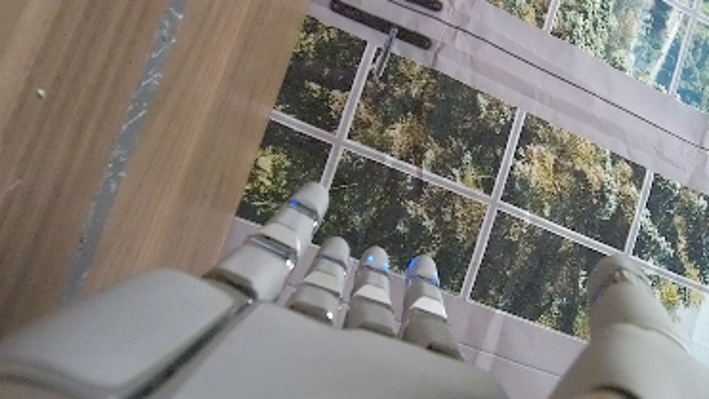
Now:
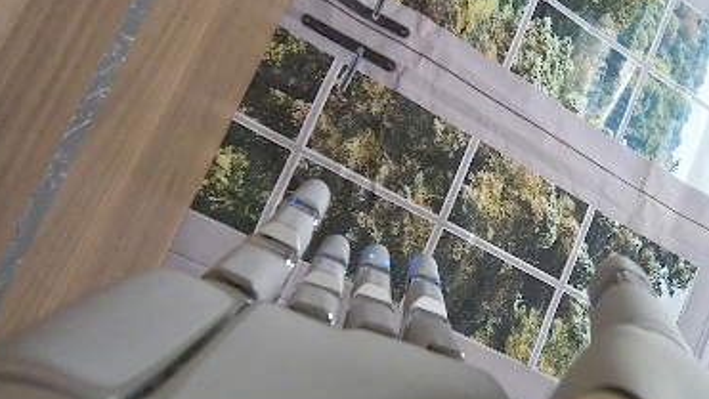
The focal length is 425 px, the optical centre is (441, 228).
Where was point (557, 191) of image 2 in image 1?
[612, 158]
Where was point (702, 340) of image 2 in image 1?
out of view
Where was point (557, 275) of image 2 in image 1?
[620, 247]
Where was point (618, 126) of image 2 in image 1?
[670, 81]
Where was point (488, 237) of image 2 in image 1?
[545, 214]
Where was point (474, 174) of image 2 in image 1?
[524, 148]
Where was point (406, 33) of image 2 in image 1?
[439, 7]
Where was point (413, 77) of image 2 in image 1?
[451, 52]
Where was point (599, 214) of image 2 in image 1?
[659, 178]
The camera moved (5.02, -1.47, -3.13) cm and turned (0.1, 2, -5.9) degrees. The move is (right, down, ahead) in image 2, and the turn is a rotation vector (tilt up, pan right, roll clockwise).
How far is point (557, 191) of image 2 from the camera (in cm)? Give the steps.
Same point in image 1: (612, 158)
Lens distortion: small
With the camera's turn undone = (612, 158) rotated by (-0.1, -2, 5.9) degrees = (601, 177)
Disparity in x = 601 − 557 = 44 px
Pixels from centre = 601 − 441 = 160 px
Depth = (focal length × move right − pixels from centre × move ahead) ÷ disparity = (425 × 5.02 − 160 × (-3.13)) ÷ 44 = (2133.5 − (-500.8)) ÷ 44 = 2634.3 ÷ 44 = 59.9 cm
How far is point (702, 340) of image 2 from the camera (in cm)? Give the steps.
Same point in image 1: out of view, so can't triangulate
Estimated depth ≈ 65.5 cm
